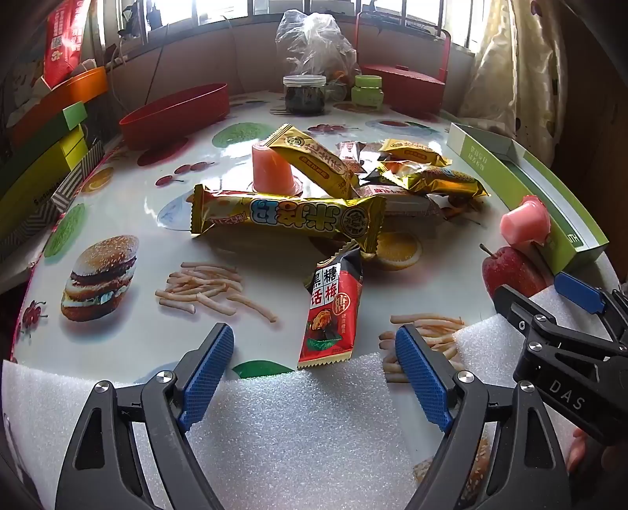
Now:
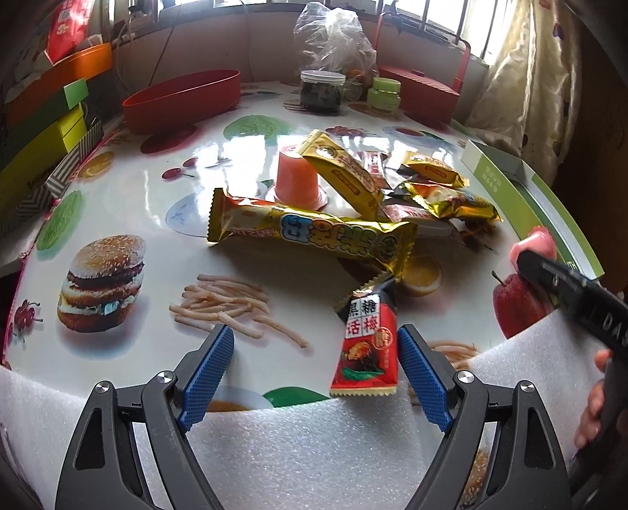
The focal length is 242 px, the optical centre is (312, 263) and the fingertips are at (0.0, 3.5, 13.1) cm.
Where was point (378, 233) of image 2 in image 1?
[343, 208]
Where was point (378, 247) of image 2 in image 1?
[344, 222]
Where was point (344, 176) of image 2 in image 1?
[311, 161]
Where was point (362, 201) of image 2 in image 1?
[333, 184]
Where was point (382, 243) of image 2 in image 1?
[347, 217]
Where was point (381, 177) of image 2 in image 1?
[355, 162]
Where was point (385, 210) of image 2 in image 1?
[358, 192]
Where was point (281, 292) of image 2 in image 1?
[254, 272]
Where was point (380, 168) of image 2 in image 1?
[354, 155]
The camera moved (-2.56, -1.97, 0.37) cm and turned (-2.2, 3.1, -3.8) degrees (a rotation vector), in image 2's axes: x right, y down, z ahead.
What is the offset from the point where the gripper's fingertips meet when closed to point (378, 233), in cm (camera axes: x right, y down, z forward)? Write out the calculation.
In image 1: (343, 208)
Lens distortion: small
With the camera's turn undone = (343, 208) rotated by (2.2, -3.1, 3.8) degrees = (334, 200)
Disparity in x = 334 - 378 = -44 px
Pixels from centre = 334 - 312 = 22 px
Depth = (focal length * move right - pixels from centre * move ahead) / disparity = (242 * (-2.56) - 22 * 0.37) / (-44) = (-619.52 - 8.14) / (-44) = -627.66 / (-44) = 14.3 cm
Right of the camera: about 4.1 cm
Down from the camera: about -1.9 cm
From the fingertips = (right, down, depth) - fingertips = (4.1, -1.9, 14.3) - (0.0, 3.5, 13.1) = (4.1, -5.4, 1.2) cm
Is that point where the fingertips would close? no
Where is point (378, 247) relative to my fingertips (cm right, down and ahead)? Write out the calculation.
In image 1: (344, 222)
Lens distortion: small
With the camera's turn undone = (344, 222) rotated by (2.2, -3.1, 3.8) degrees = (334, 214)
Disparity in x = 334 - 378 = -44 px
Pixels from centre = 334 - 312 = 22 px
Depth = (focal length * move right - pixels from centre * move ahead) / disparity = (242 * (-2.56) - 22 * 0.37) / (-44) = (-619.52 - 8.14) / (-44) = -627.66 / (-44) = 14.3 cm
Right of the camera = (x - centre x) * depth / focal length = (378 - 312) * 14.3 / 242 = 3.9 cm
Down from the camera = (y - centre y) * depth / focal length = (247 - 263) * 14.3 / 242 = -0.9 cm
From the fingertips = (right, down, depth) - fingertips = (3.9, -0.9, 14.3) - (0.0, 3.5, 13.1) = (3.9, -4.4, 1.2) cm
Is that point where the fingertips would close? no
